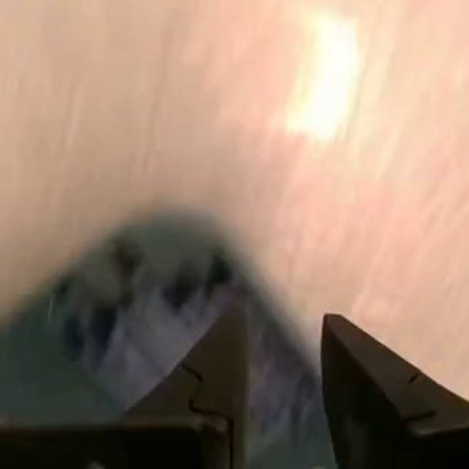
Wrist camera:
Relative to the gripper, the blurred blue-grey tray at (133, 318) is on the left.
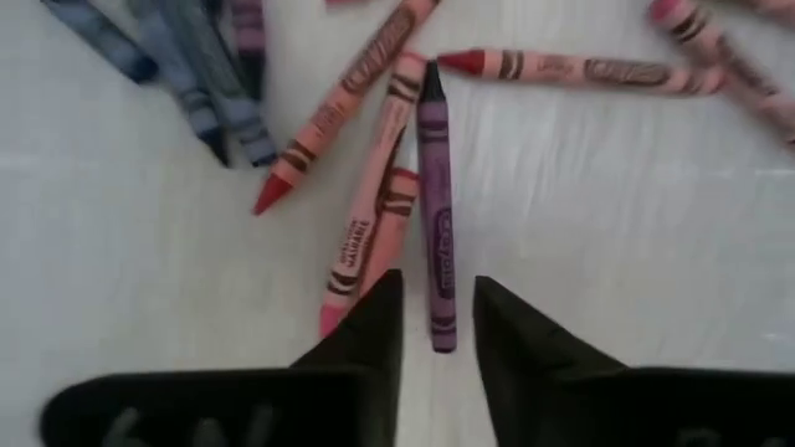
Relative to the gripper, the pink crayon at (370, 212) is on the left.
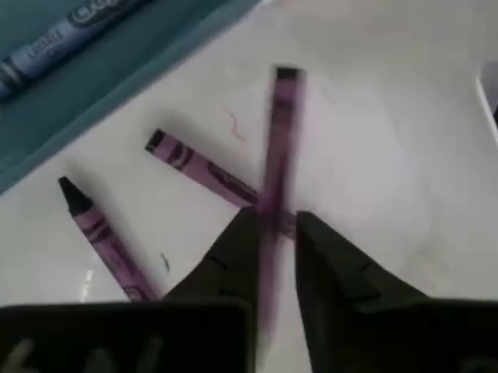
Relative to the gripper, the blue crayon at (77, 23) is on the left.
